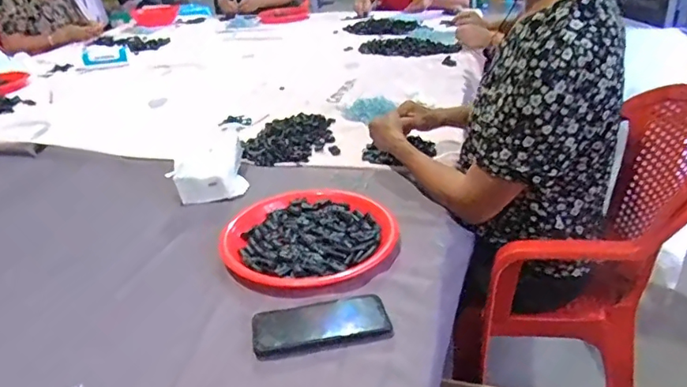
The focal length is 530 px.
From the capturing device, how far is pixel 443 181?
908 mm

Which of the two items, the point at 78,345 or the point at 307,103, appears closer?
the point at 78,345

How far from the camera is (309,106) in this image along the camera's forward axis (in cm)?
145.3

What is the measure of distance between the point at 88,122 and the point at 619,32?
1.224 meters

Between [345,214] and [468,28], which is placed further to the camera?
[468,28]

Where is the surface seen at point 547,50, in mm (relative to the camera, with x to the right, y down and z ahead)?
(266, -185, 690)

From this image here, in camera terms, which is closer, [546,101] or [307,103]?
[546,101]

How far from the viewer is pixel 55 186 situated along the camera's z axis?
104.1 cm

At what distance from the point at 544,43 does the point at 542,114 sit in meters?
0.094

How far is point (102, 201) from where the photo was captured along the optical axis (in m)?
0.966

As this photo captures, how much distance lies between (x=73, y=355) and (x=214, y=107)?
97.1cm

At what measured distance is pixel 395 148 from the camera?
982 millimetres

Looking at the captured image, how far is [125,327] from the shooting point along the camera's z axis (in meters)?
0.677

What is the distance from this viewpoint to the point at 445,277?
736 millimetres

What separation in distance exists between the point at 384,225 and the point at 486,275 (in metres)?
0.250

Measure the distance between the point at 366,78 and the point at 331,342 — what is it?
114.8 centimetres

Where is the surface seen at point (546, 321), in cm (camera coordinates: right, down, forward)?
(35.9, 22.5, 93.6)

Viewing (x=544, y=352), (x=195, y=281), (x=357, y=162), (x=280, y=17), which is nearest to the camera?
(x=195, y=281)

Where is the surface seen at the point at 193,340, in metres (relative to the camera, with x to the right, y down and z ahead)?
(-0.179, 0.174, 0.632)

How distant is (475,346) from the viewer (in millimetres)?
991

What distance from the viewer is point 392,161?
1.098m

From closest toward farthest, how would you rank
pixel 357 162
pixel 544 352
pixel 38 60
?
pixel 357 162
pixel 544 352
pixel 38 60

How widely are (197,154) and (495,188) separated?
528 mm
